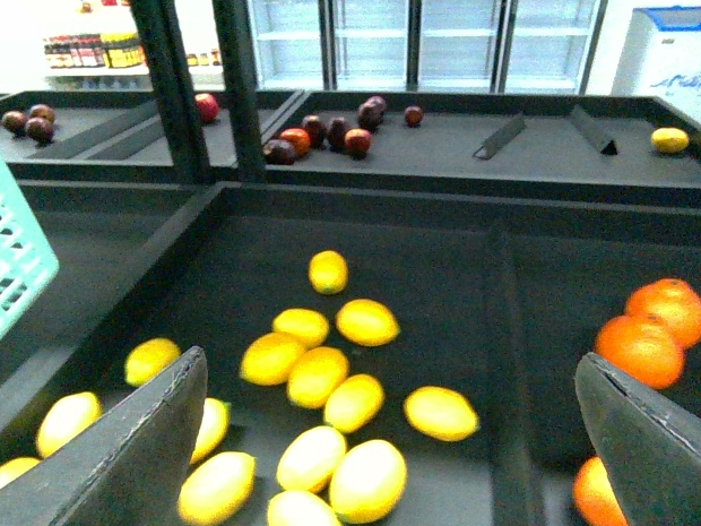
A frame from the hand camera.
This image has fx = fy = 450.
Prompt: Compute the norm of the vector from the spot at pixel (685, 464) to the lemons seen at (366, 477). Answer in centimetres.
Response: 39.7

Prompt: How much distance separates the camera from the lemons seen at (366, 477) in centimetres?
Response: 42.6

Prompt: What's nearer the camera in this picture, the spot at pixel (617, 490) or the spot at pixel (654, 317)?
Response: spot at pixel (617, 490)

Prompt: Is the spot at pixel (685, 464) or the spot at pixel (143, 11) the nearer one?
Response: spot at pixel (685, 464)

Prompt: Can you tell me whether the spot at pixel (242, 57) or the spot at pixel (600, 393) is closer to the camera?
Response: spot at pixel (600, 393)

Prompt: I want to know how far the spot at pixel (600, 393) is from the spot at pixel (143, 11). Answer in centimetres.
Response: 92.8

